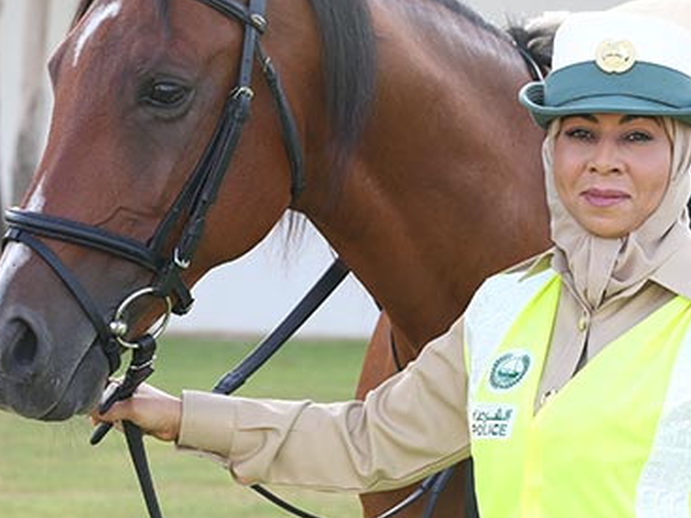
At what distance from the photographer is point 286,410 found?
2.73 m

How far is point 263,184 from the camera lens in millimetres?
2882

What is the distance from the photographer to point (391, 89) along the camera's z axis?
3.03m

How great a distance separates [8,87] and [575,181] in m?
12.4

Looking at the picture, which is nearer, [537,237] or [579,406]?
[579,406]

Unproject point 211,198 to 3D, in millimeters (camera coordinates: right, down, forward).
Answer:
(-185, -84, 2783)

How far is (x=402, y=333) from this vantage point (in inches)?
124

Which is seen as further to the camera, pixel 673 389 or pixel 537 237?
pixel 537 237

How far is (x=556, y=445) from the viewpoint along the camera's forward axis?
2269 millimetres

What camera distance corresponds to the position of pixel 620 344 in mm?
2278

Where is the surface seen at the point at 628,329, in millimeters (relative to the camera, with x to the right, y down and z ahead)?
(326, 81, 2301)

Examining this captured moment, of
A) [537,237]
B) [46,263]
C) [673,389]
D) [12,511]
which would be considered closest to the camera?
[673,389]

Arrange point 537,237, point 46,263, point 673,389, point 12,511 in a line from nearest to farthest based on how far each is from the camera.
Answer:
point 673,389 → point 46,263 → point 537,237 → point 12,511

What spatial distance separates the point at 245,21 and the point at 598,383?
862mm

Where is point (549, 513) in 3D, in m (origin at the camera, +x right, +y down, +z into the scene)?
(0.23, 0.29, 2.28)

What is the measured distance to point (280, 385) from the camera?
1117 cm

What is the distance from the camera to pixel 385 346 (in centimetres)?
335

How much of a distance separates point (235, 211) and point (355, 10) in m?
0.37

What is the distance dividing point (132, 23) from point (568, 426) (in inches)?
35.5

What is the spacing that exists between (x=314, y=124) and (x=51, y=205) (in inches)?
18.7

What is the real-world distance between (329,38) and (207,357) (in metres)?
9.80

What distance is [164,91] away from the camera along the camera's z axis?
2.75 m
